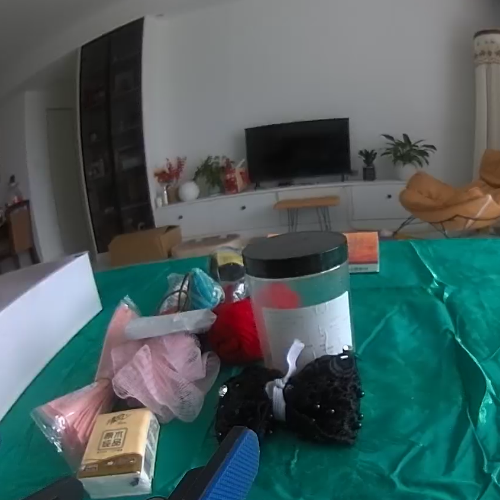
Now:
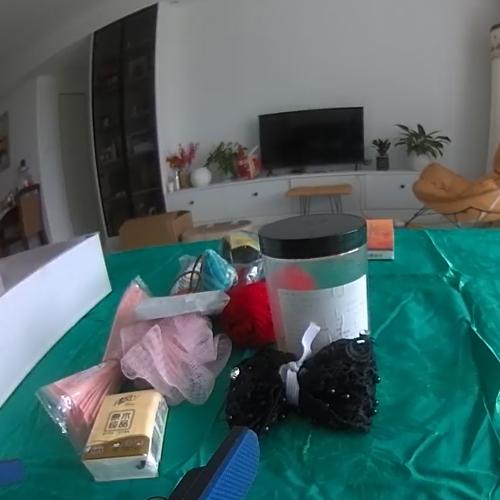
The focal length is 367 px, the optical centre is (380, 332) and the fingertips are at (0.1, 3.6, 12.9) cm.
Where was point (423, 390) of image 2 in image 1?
[407, 402]
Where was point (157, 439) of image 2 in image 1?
[149, 456]
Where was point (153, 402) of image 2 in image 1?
[145, 420]
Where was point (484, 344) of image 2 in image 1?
[468, 354]
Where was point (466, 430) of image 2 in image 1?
[450, 440]
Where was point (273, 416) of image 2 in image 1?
[260, 432]
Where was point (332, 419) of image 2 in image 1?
[317, 433]
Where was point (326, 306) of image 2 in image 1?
[310, 323]
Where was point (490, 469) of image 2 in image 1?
[474, 478]
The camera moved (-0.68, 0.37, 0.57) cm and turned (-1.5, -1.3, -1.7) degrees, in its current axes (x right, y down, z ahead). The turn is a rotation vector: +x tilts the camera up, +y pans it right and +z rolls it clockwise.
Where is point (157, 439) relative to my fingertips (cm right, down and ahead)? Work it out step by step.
Same point in image 1: (149, 456)
Lens distortion: too large to triangulate
Estimated depth ≈ 21.5 cm
Right of the camera ≈ -15.7 cm
Down from the camera ≈ 7.5 cm
Offset = (right, down, depth) - fingertips = (-15.7, 7.5, 21.5) - (0.1, 3.6, 12.9) = (-15.8, 3.9, 8.6) cm
Between the fingers? no
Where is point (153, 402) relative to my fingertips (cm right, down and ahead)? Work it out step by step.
Same point in image 1: (145, 420)
Lens distortion: too large to triangulate
Estimated depth ≈ 23.1 cm
Right of the camera ≈ -16.8 cm
Down from the camera ≈ 5.2 cm
Offset = (right, down, depth) - fingertips = (-16.8, 5.2, 23.1) - (0.1, 3.6, 12.9) = (-16.9, 1.6, 10.2) cm
Between the fingers? no
